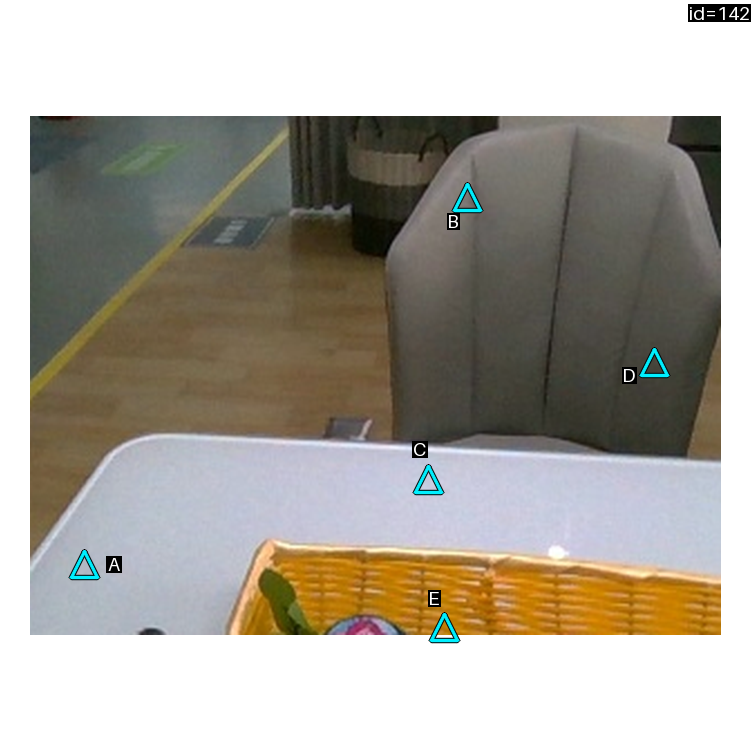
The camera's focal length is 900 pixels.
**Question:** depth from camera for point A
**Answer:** 683 mm

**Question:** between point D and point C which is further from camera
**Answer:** point D

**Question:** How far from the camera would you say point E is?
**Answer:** 545 mm

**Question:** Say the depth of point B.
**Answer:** 1108 mm

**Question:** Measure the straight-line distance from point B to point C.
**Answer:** 452 mm

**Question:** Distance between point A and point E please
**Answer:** 300 mm

